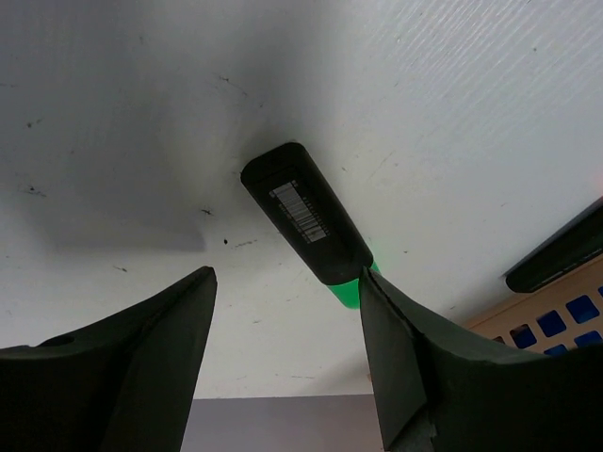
Comparing how far point column 539, row 295 and point column 287, row 304 are from the camera, the farther is point column 539, row 295.
Comparing how far point column 504, row 274 and point column 327, row 79 are from the camera, the farther is point column 504, row 274.
Comparing how far point column 16, row 88 and point column 188, row 146 are from the camera, the farther is point column 188, row 146.
Point column 539, row 295 lies at a distance from point column 504, row 274 of about 4.1 cm.
Judging by eye, point column 118, row 226 is 13.8 cm from the camera.
Between point column 188, row 146 and point column 16, row 88, the distance is 4.5 cm.
Measured in 3D, the distance from point column 327, row 79 to point column 118, row 226 is 9.2 cm.
